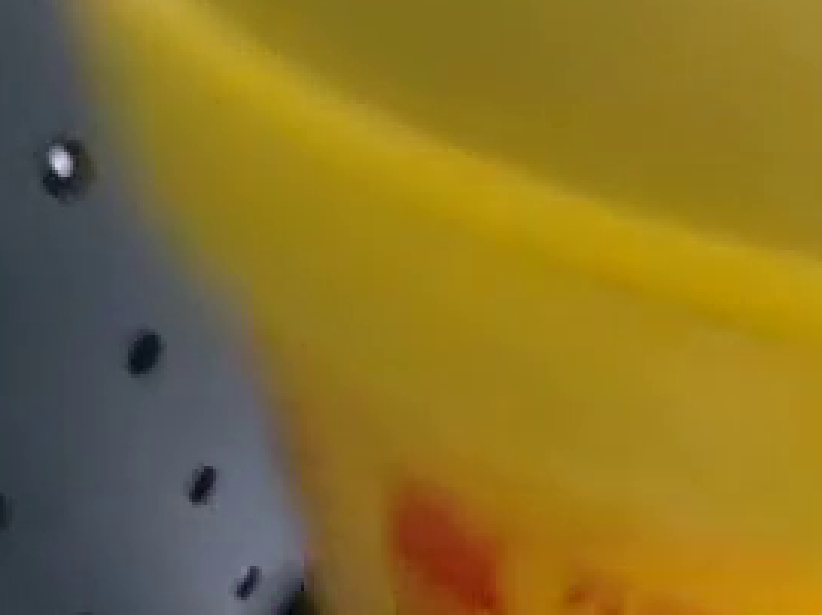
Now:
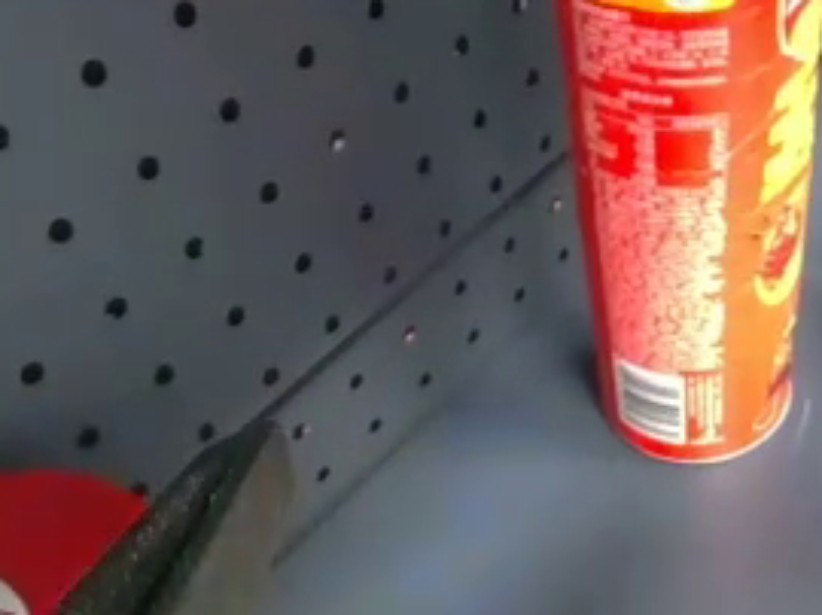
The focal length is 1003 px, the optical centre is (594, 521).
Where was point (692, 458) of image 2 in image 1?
out of view
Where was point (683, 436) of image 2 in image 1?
out of view
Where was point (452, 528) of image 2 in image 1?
out of view
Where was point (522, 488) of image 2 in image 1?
out of view
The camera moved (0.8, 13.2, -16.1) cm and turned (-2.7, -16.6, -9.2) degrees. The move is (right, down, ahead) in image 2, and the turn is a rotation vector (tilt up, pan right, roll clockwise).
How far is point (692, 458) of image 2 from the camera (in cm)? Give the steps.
Same point in image 1: out of view, so can't triangulate
Estimated depth ≈ 33.5 cm
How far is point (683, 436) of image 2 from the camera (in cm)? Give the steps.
Same point in image 1: out of view, so can't triangulate
Estimated depth ≈ 32.8 cm
